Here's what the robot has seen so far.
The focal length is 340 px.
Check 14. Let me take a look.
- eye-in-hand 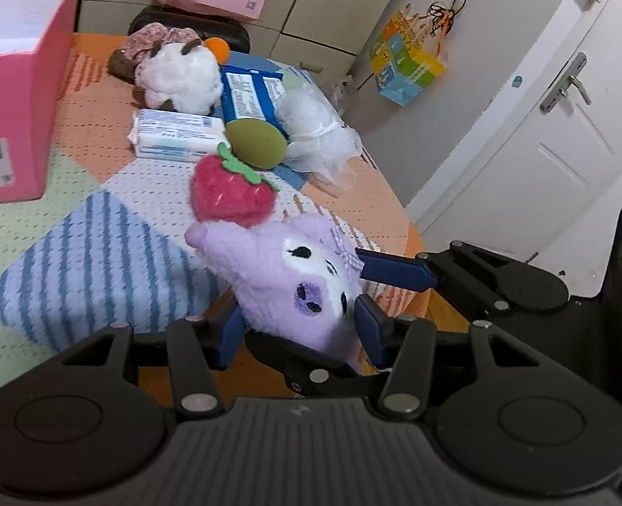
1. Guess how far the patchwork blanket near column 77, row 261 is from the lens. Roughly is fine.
Around 17cm.
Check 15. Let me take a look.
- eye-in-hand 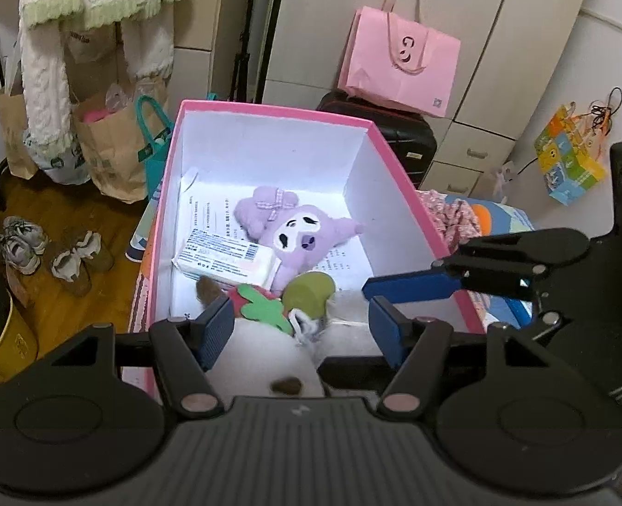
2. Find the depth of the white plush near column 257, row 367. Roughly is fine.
Estimated at 20cm.
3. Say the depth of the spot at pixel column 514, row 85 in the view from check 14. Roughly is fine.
Maybe 68cm.
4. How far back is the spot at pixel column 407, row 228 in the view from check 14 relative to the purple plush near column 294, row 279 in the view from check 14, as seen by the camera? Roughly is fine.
It's 21cm farther away.
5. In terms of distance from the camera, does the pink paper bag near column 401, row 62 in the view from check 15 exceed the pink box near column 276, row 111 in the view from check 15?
yes
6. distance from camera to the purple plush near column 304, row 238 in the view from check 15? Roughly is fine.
About 32cm.
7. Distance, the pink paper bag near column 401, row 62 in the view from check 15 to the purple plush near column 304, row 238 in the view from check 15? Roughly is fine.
roughly 76cm
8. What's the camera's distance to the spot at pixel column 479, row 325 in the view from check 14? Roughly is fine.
The camera is 10cm from the spot at pixel column 479, row 325 in the view from check 14.
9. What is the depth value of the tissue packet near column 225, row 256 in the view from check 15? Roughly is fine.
Somewhere near 29cm.
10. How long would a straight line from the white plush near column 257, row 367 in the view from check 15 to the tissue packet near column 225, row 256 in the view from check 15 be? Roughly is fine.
I'd say 12cm.
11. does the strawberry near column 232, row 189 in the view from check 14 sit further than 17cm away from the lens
yes
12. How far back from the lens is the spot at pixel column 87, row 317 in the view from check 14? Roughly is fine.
I'd say 16cm.
